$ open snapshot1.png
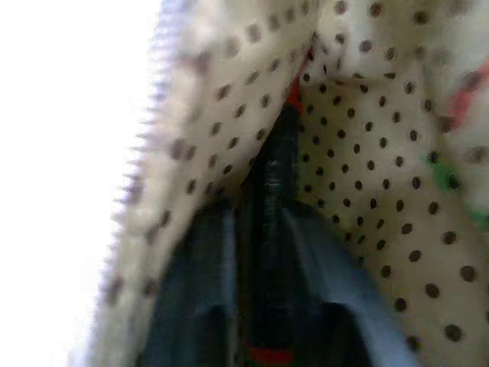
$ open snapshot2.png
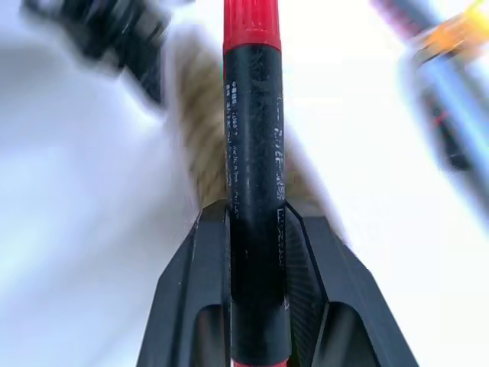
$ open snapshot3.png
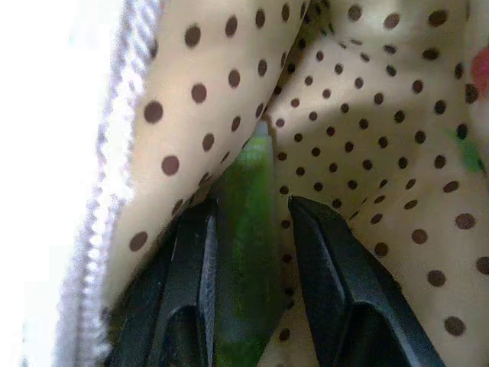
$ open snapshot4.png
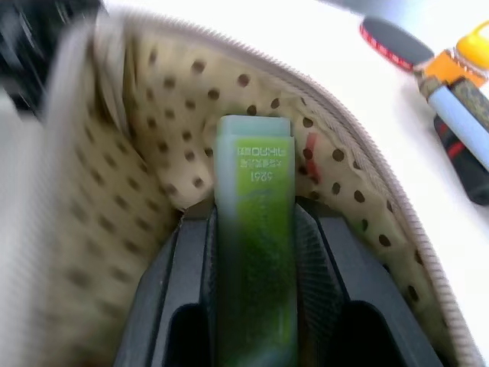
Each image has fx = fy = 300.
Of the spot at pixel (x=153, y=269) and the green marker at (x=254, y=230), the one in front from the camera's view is the spot at pixel (x=153, y=269).
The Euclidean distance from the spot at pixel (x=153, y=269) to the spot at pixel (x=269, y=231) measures 36 millimetres.
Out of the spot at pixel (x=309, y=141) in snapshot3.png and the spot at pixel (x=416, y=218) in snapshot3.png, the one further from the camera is the spot at pixel (x=309, y=141) in snapshot3.png.
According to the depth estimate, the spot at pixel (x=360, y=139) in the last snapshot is 78 millimetres from the camera.
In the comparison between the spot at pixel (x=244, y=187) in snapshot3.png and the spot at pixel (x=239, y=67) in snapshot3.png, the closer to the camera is the spot at pixel (x=239, y=67) in snapshot3.png.
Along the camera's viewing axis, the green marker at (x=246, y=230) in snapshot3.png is 100 millimetres out.
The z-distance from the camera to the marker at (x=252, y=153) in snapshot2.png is 87 millimetres.
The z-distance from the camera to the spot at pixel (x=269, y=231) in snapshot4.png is 87 millimetres.
